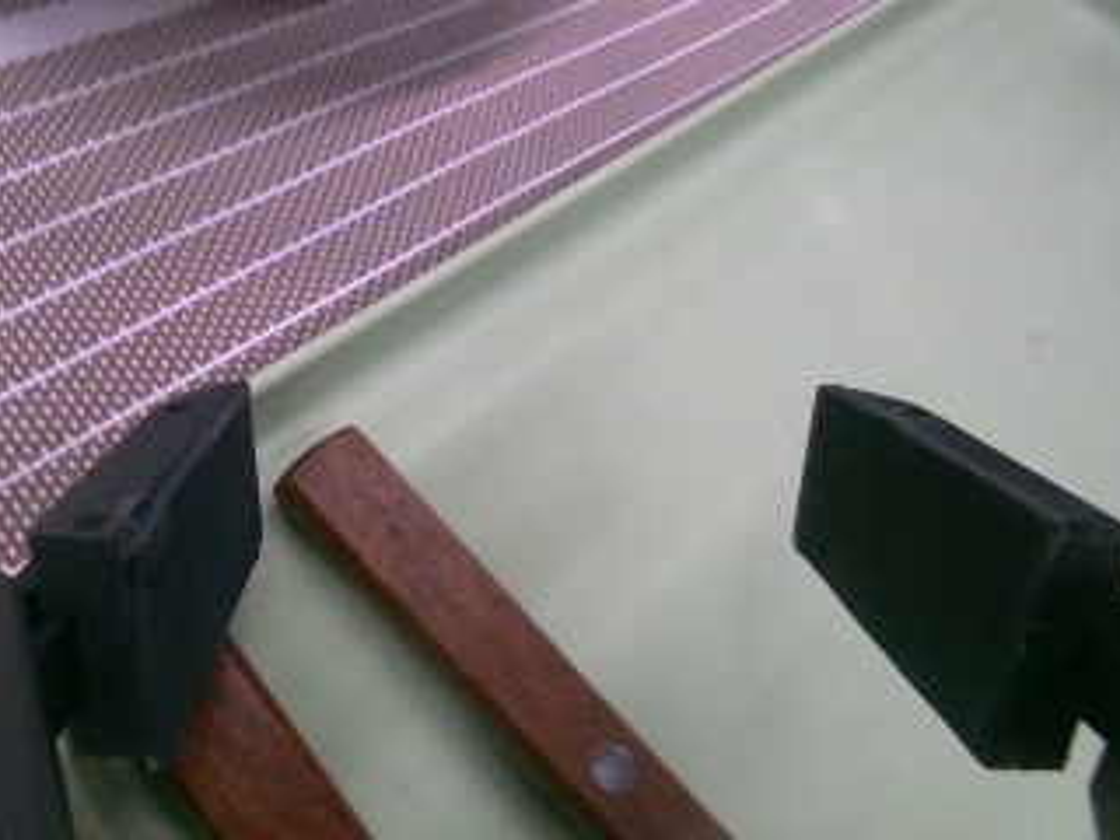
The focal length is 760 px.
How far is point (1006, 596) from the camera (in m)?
0.068
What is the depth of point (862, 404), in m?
0.089
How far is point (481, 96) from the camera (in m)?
0.176
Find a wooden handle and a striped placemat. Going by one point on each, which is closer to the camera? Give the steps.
Wooden handle: at (351, 502), depth ≈ 11.5 cm
Striped placemat: at (61, 201), depth ≈ 13.7 cm
Depths: 11.5 < 13.7
Closer to the camera: wooden handle
